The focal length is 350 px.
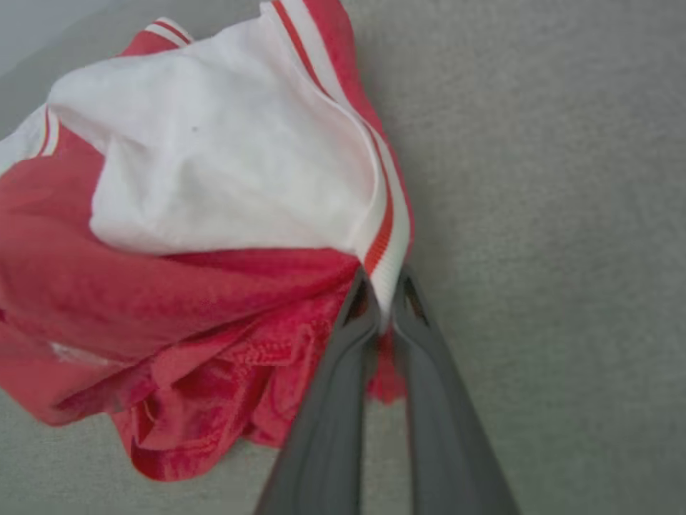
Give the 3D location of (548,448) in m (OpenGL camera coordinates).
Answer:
(0.077, -0.072, -0.122)

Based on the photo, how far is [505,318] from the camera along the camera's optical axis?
0.134 meters

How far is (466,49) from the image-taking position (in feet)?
0.536

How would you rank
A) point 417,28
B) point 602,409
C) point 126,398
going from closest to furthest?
point 602,409
point 126,398
point 417,28

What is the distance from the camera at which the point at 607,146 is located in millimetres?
133

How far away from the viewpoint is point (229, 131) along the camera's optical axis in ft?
0.386

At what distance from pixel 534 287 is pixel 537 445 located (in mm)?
60

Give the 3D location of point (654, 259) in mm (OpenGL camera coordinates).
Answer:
(120, -1, -120)

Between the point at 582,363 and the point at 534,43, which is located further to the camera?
the point at 534,43

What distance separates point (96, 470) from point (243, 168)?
0.605 feet

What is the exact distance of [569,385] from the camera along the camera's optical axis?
0.402 ft

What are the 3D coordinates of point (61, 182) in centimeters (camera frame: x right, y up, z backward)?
(-11.9, 3.2, -15.6)

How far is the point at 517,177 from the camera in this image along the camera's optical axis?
0.143 m

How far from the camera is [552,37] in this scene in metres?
0.150

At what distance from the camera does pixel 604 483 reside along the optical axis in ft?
0.374

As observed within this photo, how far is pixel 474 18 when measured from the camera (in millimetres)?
166

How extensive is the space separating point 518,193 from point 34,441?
0.291m

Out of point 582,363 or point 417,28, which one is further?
point 417,28

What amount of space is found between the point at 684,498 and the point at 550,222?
0.359ft

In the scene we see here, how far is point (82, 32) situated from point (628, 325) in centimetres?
45.0

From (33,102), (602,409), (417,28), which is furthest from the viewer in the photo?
(33,102)

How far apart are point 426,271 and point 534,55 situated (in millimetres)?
114

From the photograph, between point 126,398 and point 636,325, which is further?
point 126,398
